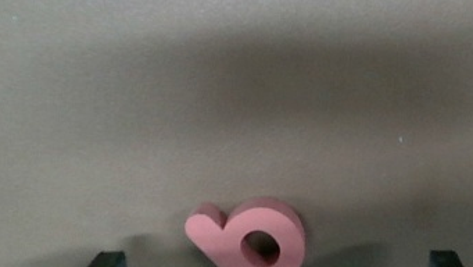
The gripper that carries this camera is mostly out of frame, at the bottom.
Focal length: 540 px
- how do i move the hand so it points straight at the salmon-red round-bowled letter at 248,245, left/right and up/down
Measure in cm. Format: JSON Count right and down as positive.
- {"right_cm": -0.8, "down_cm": -0.9}
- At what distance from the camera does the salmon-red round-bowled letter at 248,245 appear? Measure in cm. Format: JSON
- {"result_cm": 15.8}
